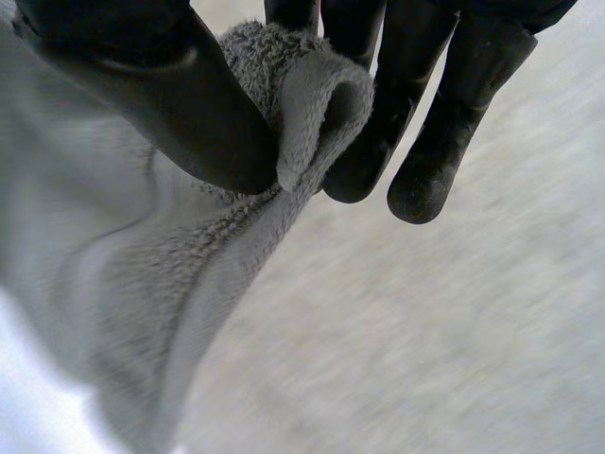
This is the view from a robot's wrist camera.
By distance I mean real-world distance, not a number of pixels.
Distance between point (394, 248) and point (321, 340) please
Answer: 17.5 centimeters.
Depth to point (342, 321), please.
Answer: 54.9 centimeters.
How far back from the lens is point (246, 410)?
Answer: 54.4 centimeters.
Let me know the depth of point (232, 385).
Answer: 55.2 centimeters.
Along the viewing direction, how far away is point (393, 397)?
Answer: 52.5 centimeters.
